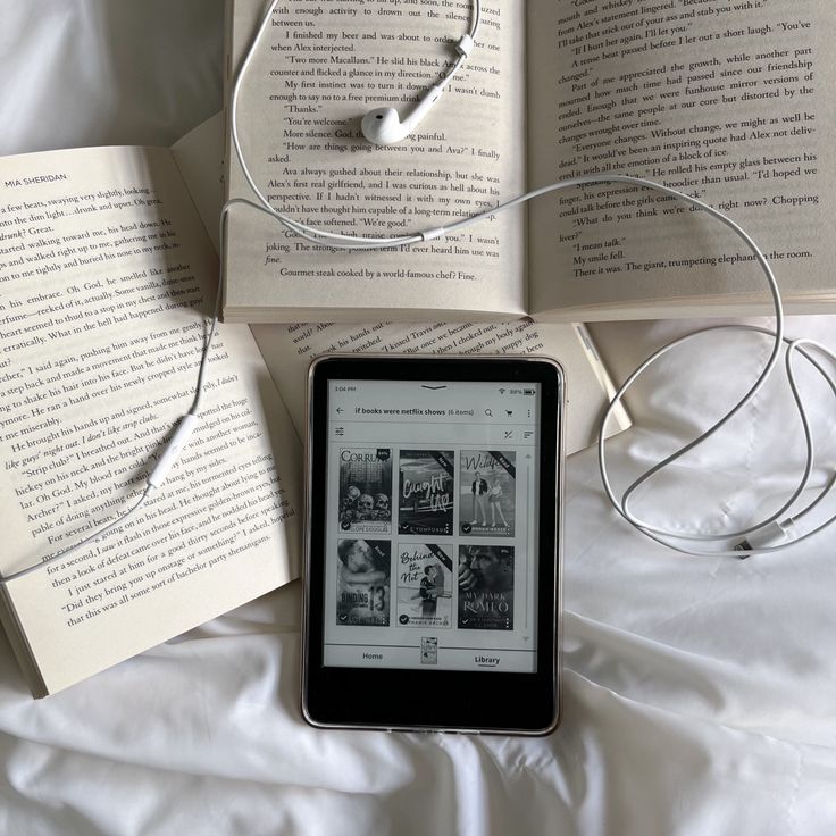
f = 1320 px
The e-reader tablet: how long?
0.170 metres
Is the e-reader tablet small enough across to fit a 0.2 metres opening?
yes
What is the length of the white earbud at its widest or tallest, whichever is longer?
0.039 metres
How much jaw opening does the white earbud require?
0.015 metres
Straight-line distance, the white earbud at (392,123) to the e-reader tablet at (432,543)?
0.190 metres
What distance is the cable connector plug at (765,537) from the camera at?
0.600 metres
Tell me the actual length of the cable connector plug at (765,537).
0.028 metres
